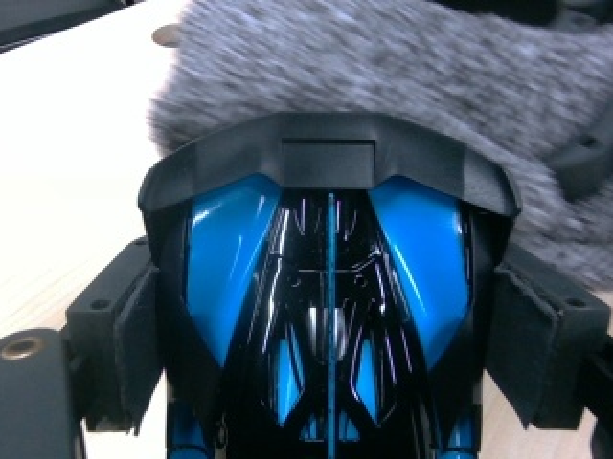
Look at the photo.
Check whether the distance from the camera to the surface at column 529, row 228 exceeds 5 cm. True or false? true
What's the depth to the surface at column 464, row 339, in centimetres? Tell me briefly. 7.7 cm from the camera.
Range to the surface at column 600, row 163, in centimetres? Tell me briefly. Approximately 9.9 cm.
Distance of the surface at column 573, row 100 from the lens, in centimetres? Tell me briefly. Close to 9.9 cm.
